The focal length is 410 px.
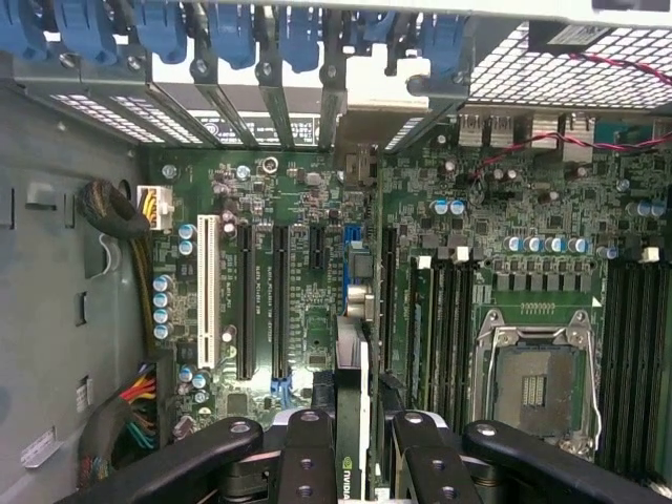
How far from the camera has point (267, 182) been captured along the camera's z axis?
23.9 cm

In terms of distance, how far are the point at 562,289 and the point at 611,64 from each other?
0.147 meters

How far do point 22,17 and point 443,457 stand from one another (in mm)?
154

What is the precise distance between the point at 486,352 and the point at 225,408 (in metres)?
0.161

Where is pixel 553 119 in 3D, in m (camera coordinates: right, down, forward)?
(0.116, -0.073, 0.217)

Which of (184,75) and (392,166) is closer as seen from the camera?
(184,75)

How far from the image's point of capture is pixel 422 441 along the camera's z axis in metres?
0.093

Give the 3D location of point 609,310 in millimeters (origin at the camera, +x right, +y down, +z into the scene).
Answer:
(170, 33, 253)

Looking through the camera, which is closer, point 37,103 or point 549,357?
point 37,103

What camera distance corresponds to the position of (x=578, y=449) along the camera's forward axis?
10.10 inches

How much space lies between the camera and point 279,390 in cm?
24.2

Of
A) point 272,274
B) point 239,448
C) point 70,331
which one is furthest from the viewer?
point 272,274

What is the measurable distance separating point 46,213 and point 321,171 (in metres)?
0.136

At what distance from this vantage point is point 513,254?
0.249m

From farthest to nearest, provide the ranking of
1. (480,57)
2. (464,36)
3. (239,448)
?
(480,57), (464,36), (239,448)

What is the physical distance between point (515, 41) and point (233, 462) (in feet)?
0.491

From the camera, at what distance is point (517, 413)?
25.5cm

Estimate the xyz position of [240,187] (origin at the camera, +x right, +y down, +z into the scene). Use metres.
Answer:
(-0.054, -0.040, 0.238)

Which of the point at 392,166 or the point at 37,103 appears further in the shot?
the point at 392,166

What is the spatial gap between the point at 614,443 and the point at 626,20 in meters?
0.263

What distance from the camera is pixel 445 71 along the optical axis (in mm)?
126

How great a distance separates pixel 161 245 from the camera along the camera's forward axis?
236 mm

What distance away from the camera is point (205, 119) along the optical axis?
0.176 m
